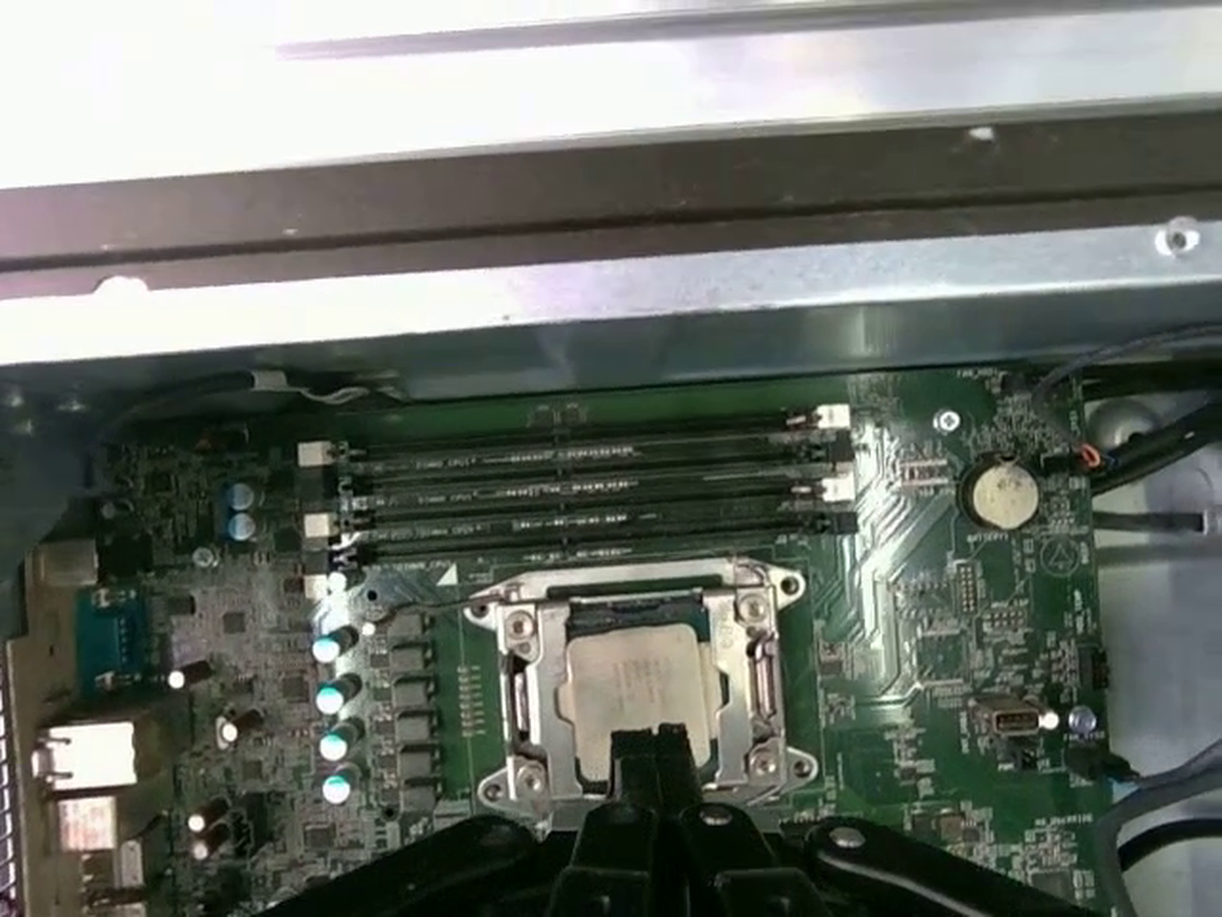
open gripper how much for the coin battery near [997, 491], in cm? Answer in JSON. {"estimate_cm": 2.3}
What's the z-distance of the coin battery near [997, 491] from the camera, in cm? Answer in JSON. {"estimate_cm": 22.6}
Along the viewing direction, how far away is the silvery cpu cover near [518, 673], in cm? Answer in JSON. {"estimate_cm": 22.4}
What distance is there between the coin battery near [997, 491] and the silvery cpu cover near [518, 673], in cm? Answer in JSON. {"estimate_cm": 15.3}
